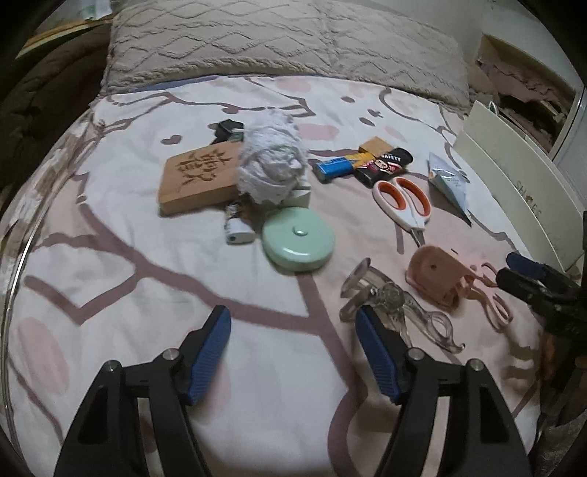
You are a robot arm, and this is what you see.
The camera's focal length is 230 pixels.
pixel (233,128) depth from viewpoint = 20.1 centimeters.
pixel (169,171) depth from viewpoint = 16.5 centimeters.
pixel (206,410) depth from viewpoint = 8.3 centimeters.
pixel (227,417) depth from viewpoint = 8.3 centimeters.
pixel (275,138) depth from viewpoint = 13.2 centimeters.
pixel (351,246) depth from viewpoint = 16.0 centimeters.
